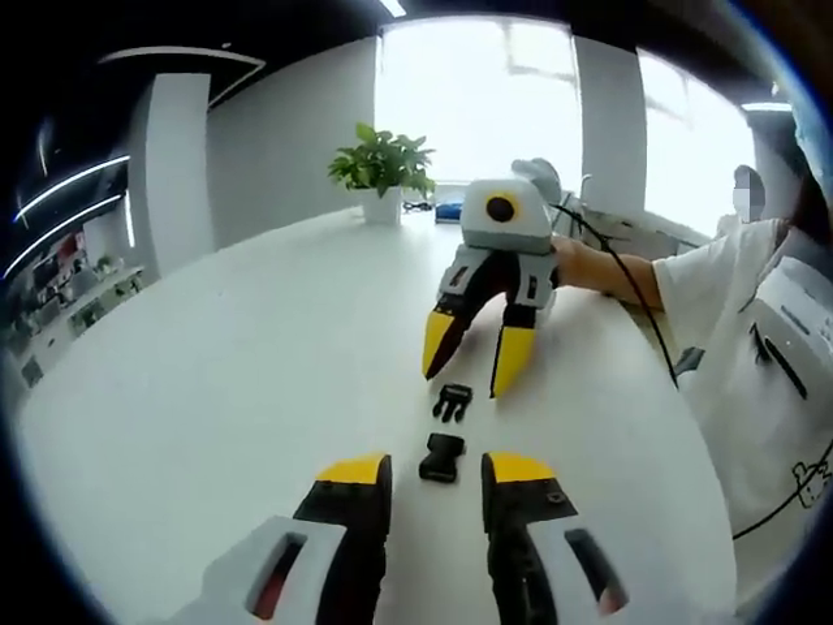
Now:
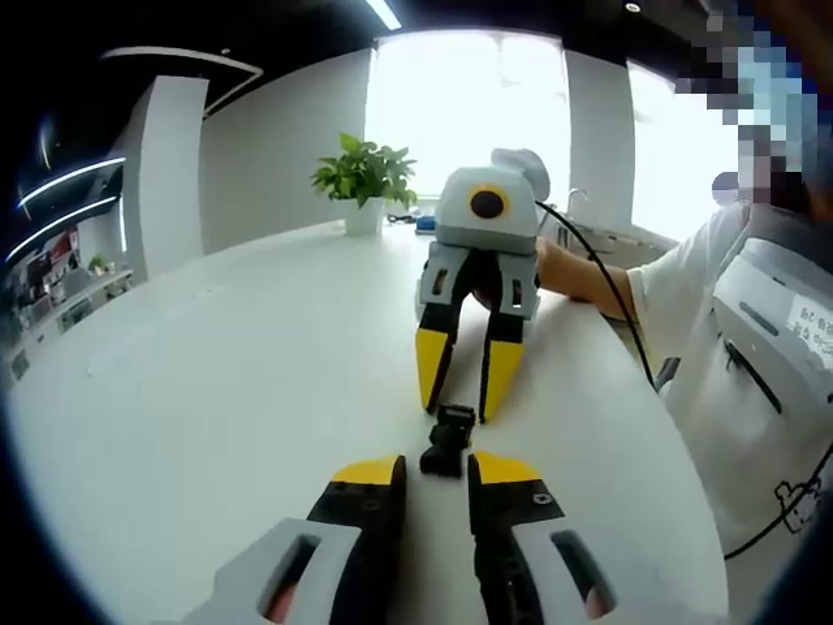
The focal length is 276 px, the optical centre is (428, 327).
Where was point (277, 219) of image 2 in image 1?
[289, 209]
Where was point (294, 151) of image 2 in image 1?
[303, 141]
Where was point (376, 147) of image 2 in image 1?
[392, 137]
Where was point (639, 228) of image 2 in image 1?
[652, 214]
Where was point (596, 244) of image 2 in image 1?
[610, 231]
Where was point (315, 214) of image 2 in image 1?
[331, 201]
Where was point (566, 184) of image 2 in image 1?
[579, 172]
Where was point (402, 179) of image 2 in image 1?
[420, 168]
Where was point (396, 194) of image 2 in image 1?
[414, 183]
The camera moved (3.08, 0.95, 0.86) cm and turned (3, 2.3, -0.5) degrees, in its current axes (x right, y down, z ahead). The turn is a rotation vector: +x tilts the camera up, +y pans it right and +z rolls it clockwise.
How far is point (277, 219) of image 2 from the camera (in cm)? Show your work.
Same point in image 1: (289, 209)
Lens distortion: too large to triangulate
Depth by eye ≈ 236.4 cm
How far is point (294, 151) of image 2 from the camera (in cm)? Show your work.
Same point in image 1: (303, 141)
Lens distortion: too large to triangulate
Depth by eye ≈ 214.6 cm
